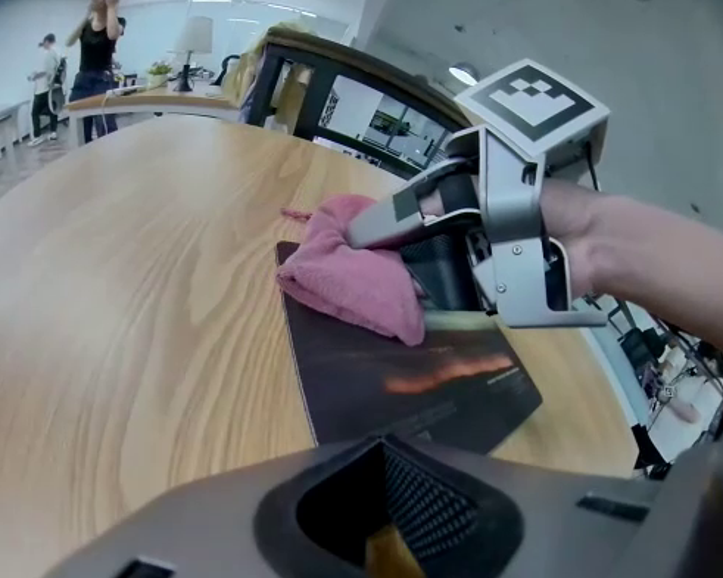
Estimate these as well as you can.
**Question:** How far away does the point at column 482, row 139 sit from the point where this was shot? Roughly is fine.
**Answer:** 93mm

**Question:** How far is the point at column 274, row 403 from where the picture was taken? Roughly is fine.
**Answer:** 97mm

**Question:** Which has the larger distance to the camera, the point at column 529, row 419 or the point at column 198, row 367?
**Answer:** the point at column 529, row 419

